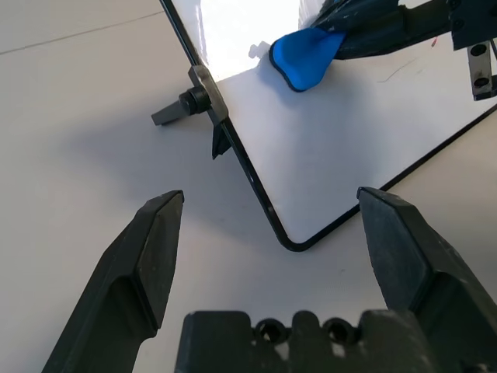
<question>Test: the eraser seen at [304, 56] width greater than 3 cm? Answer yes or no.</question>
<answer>no</answer>
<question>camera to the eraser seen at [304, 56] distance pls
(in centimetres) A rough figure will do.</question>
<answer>10 cm</answer>
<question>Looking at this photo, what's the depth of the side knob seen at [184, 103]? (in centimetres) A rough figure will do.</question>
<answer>8 cm</answer>
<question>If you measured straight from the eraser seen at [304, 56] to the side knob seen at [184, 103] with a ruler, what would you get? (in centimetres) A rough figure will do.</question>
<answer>4 cm</answer>
